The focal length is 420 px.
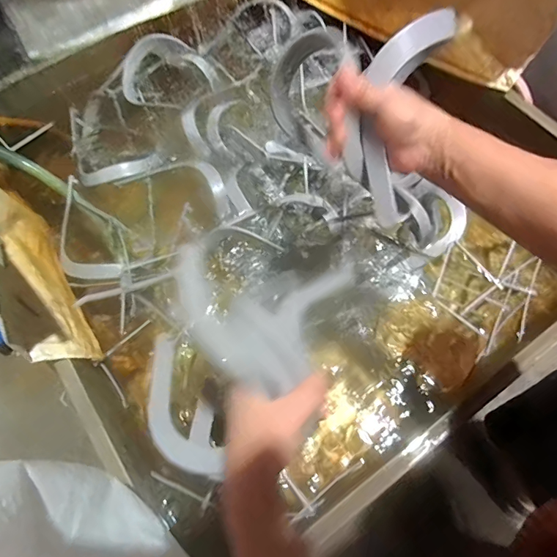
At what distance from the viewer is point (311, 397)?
1.118 ft

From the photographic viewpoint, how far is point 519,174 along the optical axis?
1.109 feet

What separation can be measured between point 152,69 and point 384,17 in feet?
1.525

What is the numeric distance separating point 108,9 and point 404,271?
73.6 centimetres

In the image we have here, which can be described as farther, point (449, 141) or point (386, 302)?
point (386, 302)

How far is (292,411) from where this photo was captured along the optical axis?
0.331 metres

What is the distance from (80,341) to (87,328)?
0.133ft

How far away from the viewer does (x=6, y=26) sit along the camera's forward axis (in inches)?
29.70

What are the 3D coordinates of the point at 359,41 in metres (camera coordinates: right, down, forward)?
(0.164, -0.481, 0.852)

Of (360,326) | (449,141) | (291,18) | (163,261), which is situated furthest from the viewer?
(291,18)

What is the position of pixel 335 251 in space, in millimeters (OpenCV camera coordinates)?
(91, -43, 676)

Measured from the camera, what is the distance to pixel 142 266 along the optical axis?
2.291 ft

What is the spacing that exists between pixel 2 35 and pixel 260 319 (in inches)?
30.61

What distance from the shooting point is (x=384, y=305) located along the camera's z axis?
64.5 centimetres

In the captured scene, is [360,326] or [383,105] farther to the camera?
[360,326]

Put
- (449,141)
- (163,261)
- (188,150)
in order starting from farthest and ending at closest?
(188,150) → (163,261) → (449,141)

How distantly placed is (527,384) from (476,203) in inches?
23.08

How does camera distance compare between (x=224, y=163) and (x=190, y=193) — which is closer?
(x=224, y=163)

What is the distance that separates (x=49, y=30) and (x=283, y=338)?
784 mm

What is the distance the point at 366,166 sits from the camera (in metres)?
0.419

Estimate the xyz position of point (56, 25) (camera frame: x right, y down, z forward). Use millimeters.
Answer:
(-413, -470, 779)

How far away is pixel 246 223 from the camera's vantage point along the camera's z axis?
696 mm

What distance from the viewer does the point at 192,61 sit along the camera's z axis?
2.774ft
